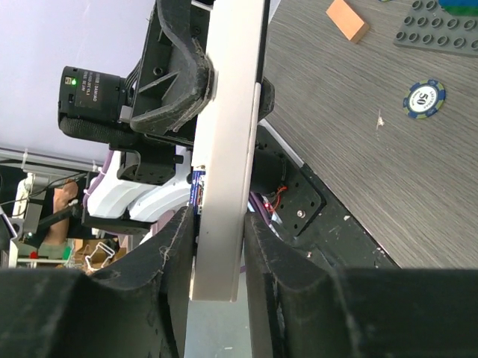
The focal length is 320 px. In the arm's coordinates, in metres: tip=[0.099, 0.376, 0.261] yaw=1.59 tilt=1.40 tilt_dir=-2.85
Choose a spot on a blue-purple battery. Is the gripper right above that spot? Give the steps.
Blue-purple battery: at (196, 195)
Where the gripper would land: (466, 256)
Gap right in the picture ≈ -0.004 m
Gap up in the picture ≈ 0.009 m
Picture right, in the arm's axes = (cos(yaw), sin(yaw)) = (cos(1.59), sin(1.59)) = (-0.019, 1.000)
Picture up, in the arm's axes = (-sin(yaw), cos(yaw)) = (-1.000, -0.019)
Move = gap right * picture right + gap up * picture up = -0.004 * (-0.019, 1.000) + 0.009 * (-1.000, -0.019) = (-0.009, -0.004) m
Target = tip + move = (0.099, 0.376) + (-0.009, -0.004) = (0.090, 0.372) m
Distance to move = sqrt((-0.009)^2 + (-0.004)^2) = 0.010 m
Lined up (within 0.02 m)? 0.010 < 0.02, so yes
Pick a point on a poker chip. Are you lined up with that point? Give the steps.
Poker chip: at (425, 97)
Where the gripper would land: (466, 256)
Gap right in the picture ≈ 0.004 m
Gap up in the picture ≈ 0.156 m
Picture right, in the arm's axes = (cos(yaw), sin(yaw)) = (cos(1.59), sin(1.59)) = (-0.019, 1.000)
Picture up, in the arm's axes = (-sin(yaw), cos(yaw)) = (-1.000, -0.019)
Move = gap right * picture right + gap up * picture up = 0.004 * (-0.019, 1.000) + 0.156 * (-1.000, -0.019) = (-0.156, 0.001) m
Target = tip + move = (0.099, 0.376) + (-0.156, 0.001) = (-0.057, 0.377) m
Distance to move = sqrt((-0.156)^2 + 0.001^2) = 0.156 m
Lined up (within 0.02 m)? 0.156 >= 0.02, so no
